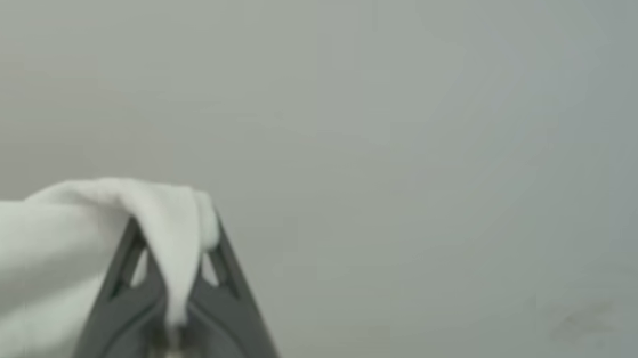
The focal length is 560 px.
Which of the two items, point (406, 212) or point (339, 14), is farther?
point (406, 212)

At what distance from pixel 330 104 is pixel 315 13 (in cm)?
8.0

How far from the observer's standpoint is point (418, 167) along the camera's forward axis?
54.1cm

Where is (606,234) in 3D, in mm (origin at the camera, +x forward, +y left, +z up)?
(579, -253, -50)

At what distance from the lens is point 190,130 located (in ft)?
1.674

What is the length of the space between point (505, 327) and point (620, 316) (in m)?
0.104

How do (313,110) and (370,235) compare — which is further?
(370,235)

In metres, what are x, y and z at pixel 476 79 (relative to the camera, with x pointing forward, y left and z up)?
(0.512, -0.126, 0.083)

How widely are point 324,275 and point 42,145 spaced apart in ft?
1.024

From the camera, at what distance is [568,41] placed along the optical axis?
50.6 cm

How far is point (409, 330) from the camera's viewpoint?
61.1cm

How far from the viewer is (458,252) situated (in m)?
0.577

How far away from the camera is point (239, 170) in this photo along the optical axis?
0.529 metres

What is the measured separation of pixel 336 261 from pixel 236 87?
20.2 centimetres

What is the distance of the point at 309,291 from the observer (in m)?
0.587

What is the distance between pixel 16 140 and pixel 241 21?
251 mm

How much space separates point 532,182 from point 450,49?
0.478 feet

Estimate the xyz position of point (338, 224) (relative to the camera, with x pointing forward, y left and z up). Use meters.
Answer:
(0.559, -0.017, -0.043)

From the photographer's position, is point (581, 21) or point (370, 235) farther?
point (370, 235)

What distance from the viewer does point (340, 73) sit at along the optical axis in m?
0.501

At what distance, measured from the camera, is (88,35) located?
1.535 feet
